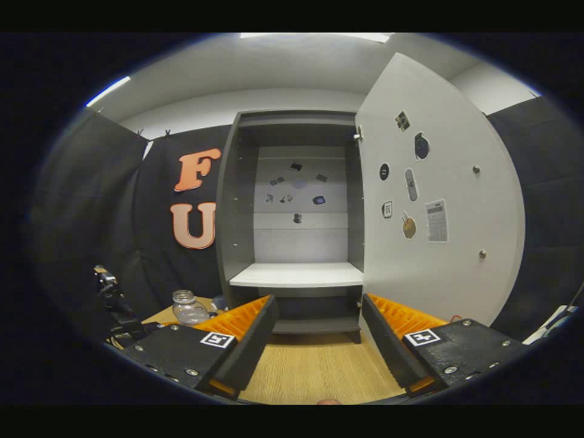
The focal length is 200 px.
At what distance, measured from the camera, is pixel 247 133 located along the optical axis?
60.8 centimetres

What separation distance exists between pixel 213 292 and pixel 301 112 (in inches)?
44.14

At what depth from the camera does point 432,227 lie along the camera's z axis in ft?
0.612

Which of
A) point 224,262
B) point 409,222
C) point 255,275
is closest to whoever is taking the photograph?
point 409,222

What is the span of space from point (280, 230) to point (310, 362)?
0.574 m

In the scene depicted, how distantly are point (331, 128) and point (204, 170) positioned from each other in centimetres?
77.7

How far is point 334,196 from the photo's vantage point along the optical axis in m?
0.785

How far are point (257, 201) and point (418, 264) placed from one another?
27.10 inches

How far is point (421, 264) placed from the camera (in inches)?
8.19

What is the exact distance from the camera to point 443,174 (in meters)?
0.160

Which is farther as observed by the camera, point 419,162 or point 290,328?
point 290,328

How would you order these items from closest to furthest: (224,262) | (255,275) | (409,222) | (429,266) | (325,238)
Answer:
(429,266)
(409,222)
(224,262)
(255,275)
(325,238)

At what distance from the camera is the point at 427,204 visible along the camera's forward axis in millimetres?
197

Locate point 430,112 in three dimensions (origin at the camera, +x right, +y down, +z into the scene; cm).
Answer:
(16.7, -15.8, 15.9)

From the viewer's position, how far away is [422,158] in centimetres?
20.1

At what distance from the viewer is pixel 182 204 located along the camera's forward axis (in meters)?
0.998

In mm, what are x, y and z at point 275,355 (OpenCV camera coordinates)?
(-70, 485, 462)

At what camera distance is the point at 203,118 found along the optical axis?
150.0 cm

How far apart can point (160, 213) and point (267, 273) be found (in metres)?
0.828

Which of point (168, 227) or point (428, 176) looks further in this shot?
point (168, 227)

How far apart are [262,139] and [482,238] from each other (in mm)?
756

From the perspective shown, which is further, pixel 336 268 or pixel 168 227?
pixel 168 227

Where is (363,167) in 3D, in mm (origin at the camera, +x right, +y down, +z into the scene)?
(186, -157, 469)
